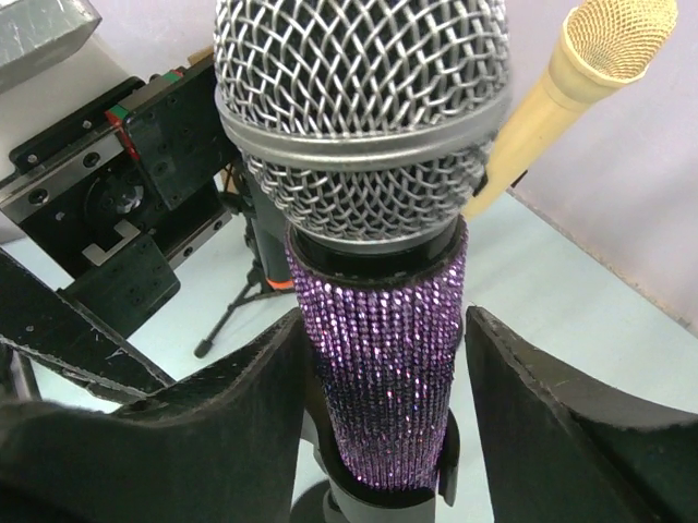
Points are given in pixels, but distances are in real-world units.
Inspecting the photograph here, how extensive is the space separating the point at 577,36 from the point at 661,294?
0.561m

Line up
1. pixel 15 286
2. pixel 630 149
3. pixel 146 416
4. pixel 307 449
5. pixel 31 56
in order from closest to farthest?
pixel 146 416
pixel 31 56
pixel 15 286
pixel 307 449
pixel 630 149

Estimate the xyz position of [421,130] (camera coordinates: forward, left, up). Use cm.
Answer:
(7.7, -1.2, 2.2)

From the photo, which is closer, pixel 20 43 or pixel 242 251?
pixel 20 43

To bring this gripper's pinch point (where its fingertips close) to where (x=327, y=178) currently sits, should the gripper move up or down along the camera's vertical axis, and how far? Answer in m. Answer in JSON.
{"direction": "up", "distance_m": 0.032}

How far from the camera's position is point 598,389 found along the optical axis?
80 millimetres

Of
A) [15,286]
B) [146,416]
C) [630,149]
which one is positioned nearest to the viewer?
[146,416]

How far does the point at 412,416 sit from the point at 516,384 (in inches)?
1.90

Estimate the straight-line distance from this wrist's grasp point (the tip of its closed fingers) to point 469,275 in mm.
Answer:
532

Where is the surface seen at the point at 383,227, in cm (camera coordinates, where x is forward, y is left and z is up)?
(9.1, -0.7, 0.7)

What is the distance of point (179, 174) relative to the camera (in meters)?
0.191

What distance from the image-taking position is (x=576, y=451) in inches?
2.44

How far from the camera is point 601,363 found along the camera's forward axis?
1.843 ft

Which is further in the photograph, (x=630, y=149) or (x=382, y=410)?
(x=630, y=149)

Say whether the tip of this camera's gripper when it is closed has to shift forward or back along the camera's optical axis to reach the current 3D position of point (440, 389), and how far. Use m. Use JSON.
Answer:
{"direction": "back", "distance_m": 0.018}

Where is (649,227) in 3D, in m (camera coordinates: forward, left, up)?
(0.618, -0.420, 0.048)

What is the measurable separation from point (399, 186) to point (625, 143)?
2.125 feet

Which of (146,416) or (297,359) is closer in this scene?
(146,416)

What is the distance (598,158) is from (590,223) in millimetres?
107

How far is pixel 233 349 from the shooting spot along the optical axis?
1.877ft

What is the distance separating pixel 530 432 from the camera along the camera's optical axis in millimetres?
82

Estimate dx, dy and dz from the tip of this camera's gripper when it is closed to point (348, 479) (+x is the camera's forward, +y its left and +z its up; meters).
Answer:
(0.012, 0.013, -0.057)

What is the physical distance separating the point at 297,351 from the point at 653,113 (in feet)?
2.032

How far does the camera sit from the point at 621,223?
0.653 meters

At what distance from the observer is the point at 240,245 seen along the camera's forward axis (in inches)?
27.02

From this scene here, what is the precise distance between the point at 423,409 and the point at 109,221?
0.465 ft

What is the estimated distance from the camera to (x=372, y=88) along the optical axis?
0.242 ft
